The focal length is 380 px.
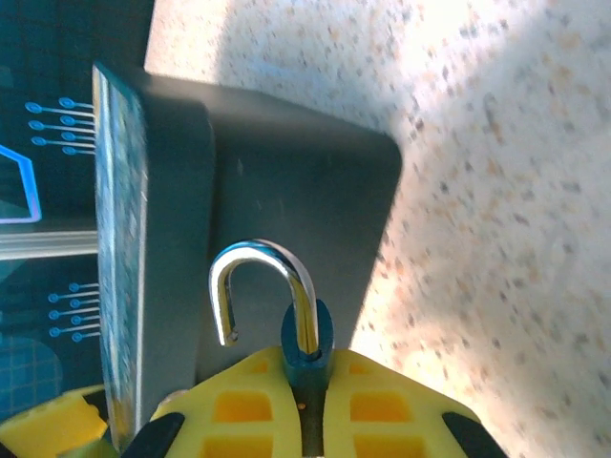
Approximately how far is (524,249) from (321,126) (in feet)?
0.184

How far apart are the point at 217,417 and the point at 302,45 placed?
14.7cm

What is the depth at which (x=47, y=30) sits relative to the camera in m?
0.423

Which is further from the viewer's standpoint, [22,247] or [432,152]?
[22,247]

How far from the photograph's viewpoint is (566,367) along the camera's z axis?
0.256 ft

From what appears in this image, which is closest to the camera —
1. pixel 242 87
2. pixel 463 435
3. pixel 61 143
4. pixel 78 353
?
pixel 463 435

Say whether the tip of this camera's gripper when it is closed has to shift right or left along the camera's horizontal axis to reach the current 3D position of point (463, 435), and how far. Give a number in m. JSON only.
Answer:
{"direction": "right", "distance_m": 0.022}

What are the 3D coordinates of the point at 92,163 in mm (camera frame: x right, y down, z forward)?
(-374, -121, 645)

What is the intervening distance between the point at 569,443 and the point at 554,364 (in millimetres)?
16

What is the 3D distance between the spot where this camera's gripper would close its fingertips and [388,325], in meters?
0.039

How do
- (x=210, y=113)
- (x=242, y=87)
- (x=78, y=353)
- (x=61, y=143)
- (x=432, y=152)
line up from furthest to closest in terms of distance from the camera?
(x=78, y=353) > (x=61, y=143) > (x=242, y=87) > (x=432, y=152) > (x=210, y=113)

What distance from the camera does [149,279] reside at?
0.256 feet

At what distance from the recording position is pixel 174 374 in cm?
9.4

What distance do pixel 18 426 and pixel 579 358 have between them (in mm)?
281

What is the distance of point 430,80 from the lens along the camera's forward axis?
10.4cm

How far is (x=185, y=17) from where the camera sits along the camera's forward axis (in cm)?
30.4

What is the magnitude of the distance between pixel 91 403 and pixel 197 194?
229 mm

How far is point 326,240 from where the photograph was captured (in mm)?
101

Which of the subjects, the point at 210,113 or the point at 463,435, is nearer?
the point at 463,435

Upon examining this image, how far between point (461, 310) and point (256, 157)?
0.066 meters

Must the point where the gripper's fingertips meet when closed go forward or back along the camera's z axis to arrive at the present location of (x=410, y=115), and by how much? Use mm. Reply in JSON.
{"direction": "forward", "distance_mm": 18}

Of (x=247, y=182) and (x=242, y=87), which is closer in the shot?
(x=247, y=182)

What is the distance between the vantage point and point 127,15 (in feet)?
1.415

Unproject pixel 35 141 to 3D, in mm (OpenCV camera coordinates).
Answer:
(-416, -140, 568)

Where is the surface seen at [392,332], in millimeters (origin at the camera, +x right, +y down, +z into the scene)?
(28, 32, 121)

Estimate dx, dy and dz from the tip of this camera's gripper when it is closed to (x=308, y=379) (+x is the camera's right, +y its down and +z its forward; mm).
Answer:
(-1, -7, -23)

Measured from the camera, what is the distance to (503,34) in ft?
0.281
